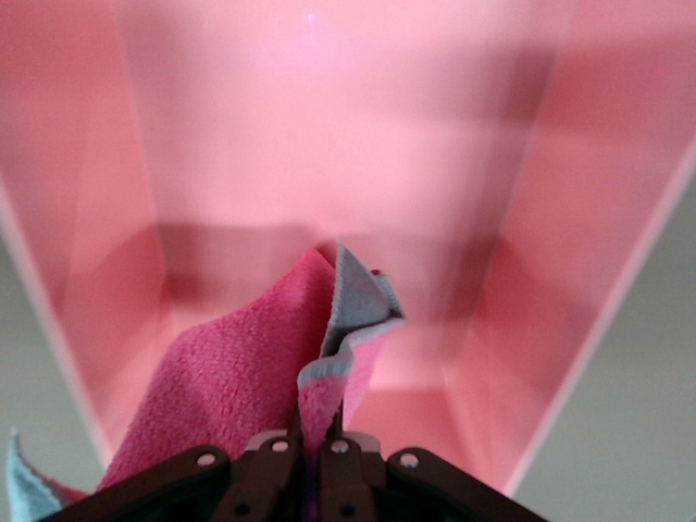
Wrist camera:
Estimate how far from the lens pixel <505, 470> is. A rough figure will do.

Pixel <505, 470> sits about 267 mm away.

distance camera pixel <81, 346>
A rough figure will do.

Approximately 193 mm.

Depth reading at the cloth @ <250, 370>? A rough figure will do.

Its depth is about 169 mm.

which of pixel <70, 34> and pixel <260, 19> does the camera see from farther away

Pixel <260, 19> is deeper.

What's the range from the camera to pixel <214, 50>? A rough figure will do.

It's 205 mm away.

